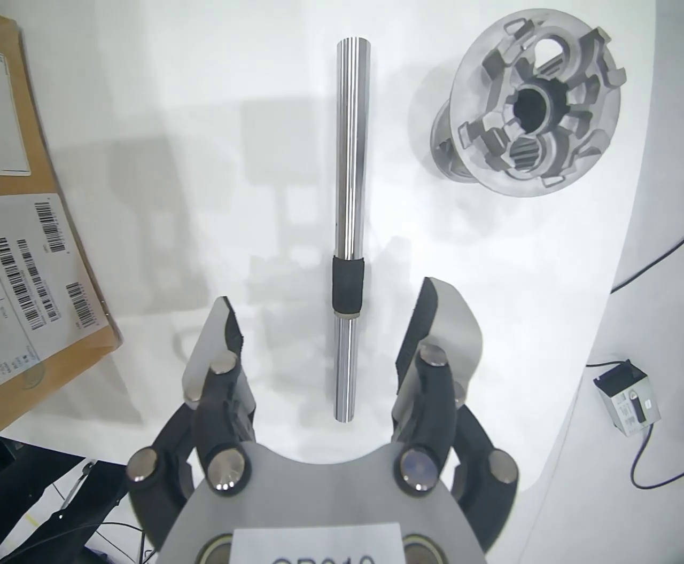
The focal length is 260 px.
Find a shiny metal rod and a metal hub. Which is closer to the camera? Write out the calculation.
Shiny metal rod: at (352, 49), depth ≈ 11.4 cm
Metal hub: at (521, 126), depth ≈ 8.6 cm
Depths: 8.6 < 11.4
Answer: metal hub
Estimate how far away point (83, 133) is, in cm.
15.2
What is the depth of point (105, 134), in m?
0.15
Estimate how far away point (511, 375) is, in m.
0.18
